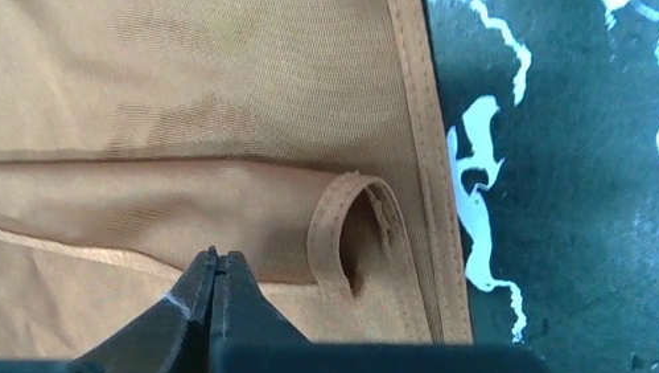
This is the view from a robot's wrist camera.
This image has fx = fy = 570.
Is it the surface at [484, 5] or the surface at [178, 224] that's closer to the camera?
Closer: the surface at [484, 5]

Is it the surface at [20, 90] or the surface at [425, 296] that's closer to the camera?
Closer: the surface at [425, 296]

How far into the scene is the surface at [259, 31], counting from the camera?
15.9 cm or so.

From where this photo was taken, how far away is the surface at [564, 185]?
Approximately 14.7 cm.

